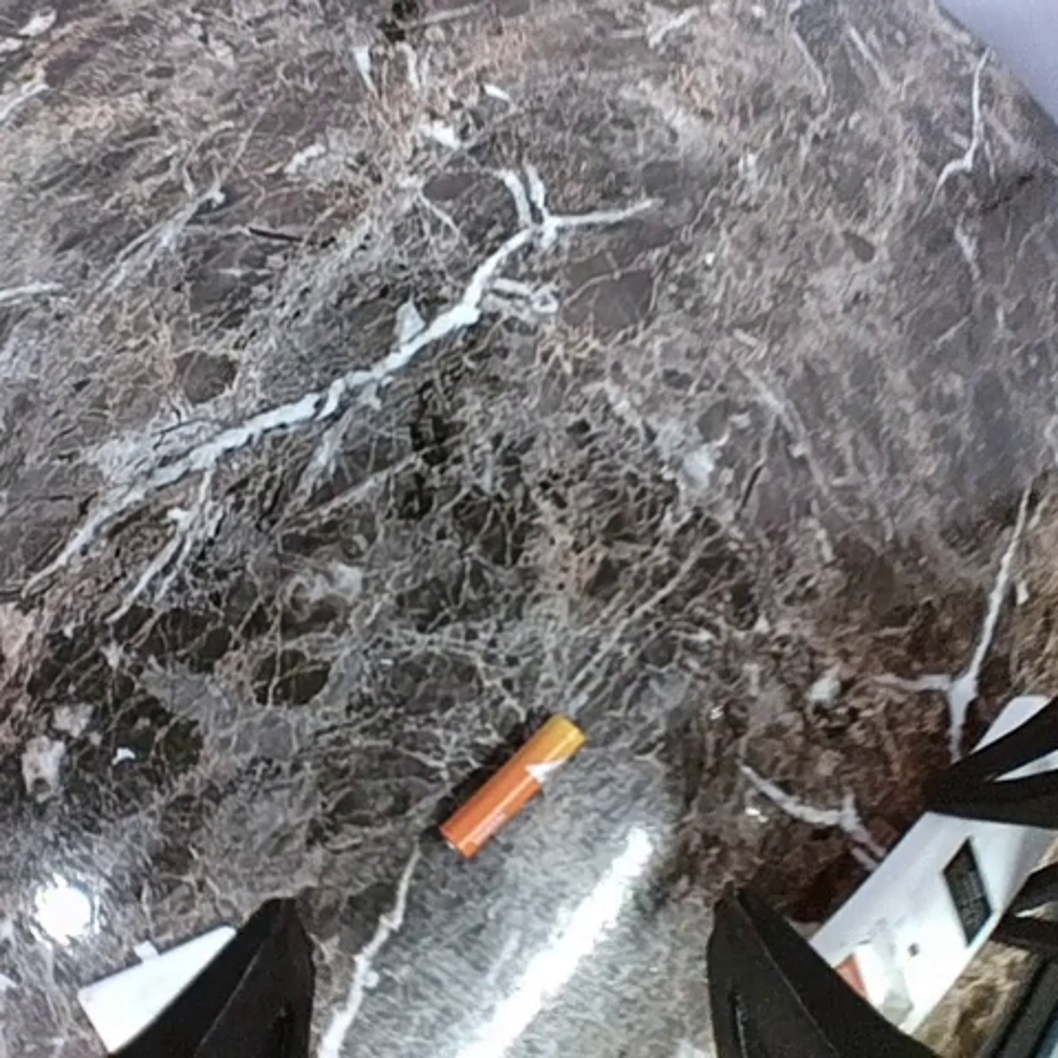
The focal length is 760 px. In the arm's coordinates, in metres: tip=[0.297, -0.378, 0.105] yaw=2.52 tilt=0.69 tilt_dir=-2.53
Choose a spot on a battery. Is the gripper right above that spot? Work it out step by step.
Battery: pixel (510, 787)
Going straight down, the gripper lands at: (413, 827)
Offset right in the picture ~ 0.023 m
Offset up in the picture ~ 0.010 m
Picture right, in the arm's axes = (cos(yaw), sin(yaw)) = (cos(2.52), sin(2.52)) = (-0.813, 0.582)
Picture up, in the arm's axes = (-sin(yaw), cos(yaw)) = (-0.582, -0.813)
Move = offset right * picture right + offset up * picture up = 0.023 * (-0.813, 0.582) + 0.010 * (-0.582, -0.813) = (-0.025, 0.005) m
Goal = tip + move = (0.297, -0.378) + (-0.025, 0.005) = (0.272, -0.373) m
Distance to move = sqrt((-0.025)**2 + 0.005**2) = 0.025 m
Lined up (within 0.02 m)? 0.025 >= 0.02, so no
